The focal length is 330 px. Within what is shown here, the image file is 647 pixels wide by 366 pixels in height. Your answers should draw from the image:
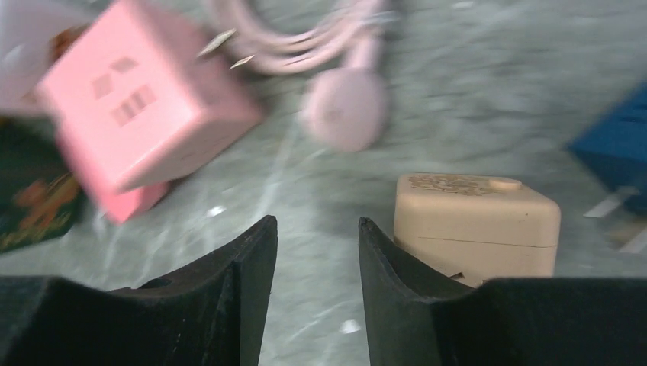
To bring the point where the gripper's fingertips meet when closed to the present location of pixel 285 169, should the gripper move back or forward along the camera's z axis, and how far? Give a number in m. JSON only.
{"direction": "forward", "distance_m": 0.038}

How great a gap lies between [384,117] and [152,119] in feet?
0.35

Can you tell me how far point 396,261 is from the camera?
0.09 meters

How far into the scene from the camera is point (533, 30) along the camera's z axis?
15.0cm

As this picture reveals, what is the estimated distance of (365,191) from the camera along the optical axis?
18.0cm

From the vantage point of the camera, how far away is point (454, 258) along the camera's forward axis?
118mm

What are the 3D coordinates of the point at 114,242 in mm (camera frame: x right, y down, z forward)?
(-145, 41, 222)

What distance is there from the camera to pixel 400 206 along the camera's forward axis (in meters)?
0.12

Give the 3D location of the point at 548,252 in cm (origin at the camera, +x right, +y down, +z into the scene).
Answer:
(7.5, 2.4, 11.2)

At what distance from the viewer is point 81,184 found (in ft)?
0.69

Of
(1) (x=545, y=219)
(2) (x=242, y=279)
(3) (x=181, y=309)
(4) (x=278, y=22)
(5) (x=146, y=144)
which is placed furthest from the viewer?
(4) (x=278, y=22)

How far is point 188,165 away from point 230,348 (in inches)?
4.67

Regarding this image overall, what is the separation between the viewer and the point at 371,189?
0.18 meters

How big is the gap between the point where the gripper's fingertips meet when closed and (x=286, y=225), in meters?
0.05

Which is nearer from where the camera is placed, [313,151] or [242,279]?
[242,279]

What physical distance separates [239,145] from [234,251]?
102 millimetres

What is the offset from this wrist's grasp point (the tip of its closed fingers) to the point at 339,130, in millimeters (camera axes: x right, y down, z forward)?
(10, -40, -8)

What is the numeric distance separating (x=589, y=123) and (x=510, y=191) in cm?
6.4

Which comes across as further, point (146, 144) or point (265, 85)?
point (265, 85)

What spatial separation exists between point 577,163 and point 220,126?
6.57 inches

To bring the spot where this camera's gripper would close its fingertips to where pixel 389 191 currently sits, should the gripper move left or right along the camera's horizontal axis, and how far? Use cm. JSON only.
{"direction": "right", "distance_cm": 3.8}

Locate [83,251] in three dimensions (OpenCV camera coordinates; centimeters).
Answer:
(-17.2, 4.9, 22.9)

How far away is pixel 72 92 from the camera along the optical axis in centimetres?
13.6

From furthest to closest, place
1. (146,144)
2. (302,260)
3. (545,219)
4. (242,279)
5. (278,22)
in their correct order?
(302,260) → (278,22) → (146,144) → (545,219) → (242,279)

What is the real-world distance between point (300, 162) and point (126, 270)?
148 millimetres

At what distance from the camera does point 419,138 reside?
16.9cm

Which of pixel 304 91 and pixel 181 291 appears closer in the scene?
pixel 181 291
